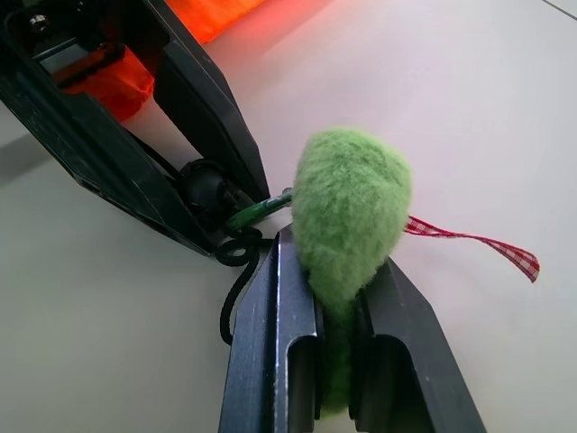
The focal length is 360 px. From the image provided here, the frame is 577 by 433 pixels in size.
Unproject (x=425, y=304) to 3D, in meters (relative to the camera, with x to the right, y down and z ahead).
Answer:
(0.026, 0.016, 0.065)

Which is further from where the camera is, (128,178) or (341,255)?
(128,178)

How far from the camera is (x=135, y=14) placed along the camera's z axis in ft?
0.34

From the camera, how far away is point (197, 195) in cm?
10.7

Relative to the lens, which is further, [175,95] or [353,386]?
[175,95]

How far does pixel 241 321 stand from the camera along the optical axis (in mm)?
62

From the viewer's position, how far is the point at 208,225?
0.11 metres

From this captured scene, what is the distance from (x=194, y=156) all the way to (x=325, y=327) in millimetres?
90

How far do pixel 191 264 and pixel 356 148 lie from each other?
68 millimetres

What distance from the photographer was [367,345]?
5.9 centimetres

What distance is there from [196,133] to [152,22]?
0.03 metres

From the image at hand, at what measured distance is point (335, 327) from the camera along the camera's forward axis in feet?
0.21

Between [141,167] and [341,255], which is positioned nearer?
[341,255]

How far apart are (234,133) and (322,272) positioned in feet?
0.19

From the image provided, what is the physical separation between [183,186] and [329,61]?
0.10 meters

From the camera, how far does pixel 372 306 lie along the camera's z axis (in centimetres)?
6.2

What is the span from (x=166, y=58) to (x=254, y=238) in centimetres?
5.9

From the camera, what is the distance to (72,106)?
8.9 cm

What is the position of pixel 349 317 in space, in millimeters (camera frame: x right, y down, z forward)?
(12, 19, 65)

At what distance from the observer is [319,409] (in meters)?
0.07

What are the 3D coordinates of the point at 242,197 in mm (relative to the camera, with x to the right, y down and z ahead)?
(-13, -6, 113)
